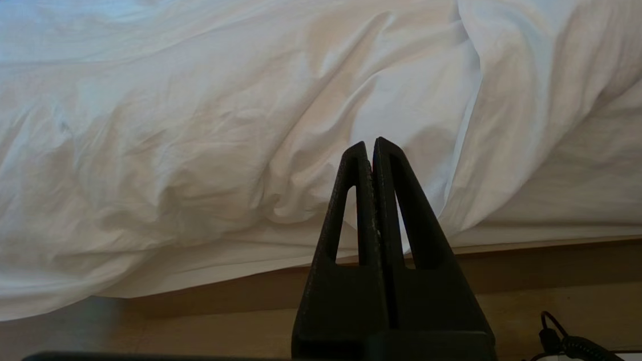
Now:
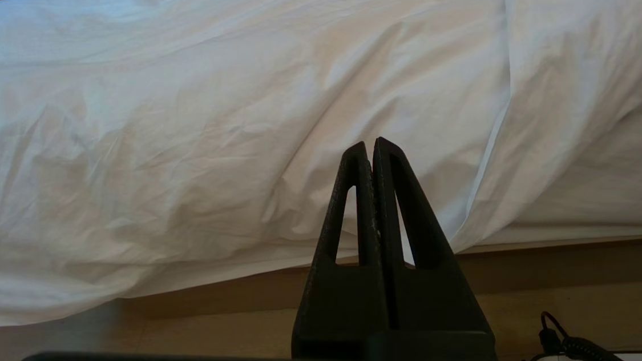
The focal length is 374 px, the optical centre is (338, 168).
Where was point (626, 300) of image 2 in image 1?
[626, 297]
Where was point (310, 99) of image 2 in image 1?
[300, 85]
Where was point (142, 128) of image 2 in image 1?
[132, 114]
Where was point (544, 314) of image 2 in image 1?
[543, 314]
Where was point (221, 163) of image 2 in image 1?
[211, 148]
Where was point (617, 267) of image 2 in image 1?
[615, 262]
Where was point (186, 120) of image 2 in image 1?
[176, 105]
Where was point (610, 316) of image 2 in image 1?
[610, 314]
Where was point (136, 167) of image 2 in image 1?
[125, 153]
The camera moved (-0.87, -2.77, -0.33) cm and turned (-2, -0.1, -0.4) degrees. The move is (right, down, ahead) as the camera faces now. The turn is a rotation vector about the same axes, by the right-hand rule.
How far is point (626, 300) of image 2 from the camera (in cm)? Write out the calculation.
Match in image 1: (626, 297)
Lens distortion: small
With the camera's turn undone = (626, 297) rotated by (2, 0.1, 0.4) degrees = (623, 285)
Parallax in y = 285 - 300 = -15 px
Pixels from centre = 285 - 168 = 117 px
Depth = (focal length * move down - pixels from centre * move ahead) / parallax = (374 * (-2.77) - 117 * (-0.33)) / (-15) = (-1035.98 - (-38.61)) / (-15) = -997.37 / (-15) = 66.5 cm
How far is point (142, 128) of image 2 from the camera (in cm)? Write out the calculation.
Match in image 1: (132, 114)
Lens distortion: small
With the camera's turn undone = (132, 114) rotated by (2, 0.1, 0.4) degrees = (132, 99)
Parallax in y = 99 - 128 = -29 px
Pixels from centre = 99 - 168 = -69 px
Depth = (focal length * move down - pixels from centre * move ahead) / parallax = (374 * (-2.77) - (-69) * (-0.33)) / (-29) = (-1035.98 - 22.77) / (-29) = -1058.75 / (-29) = 36.5 cm
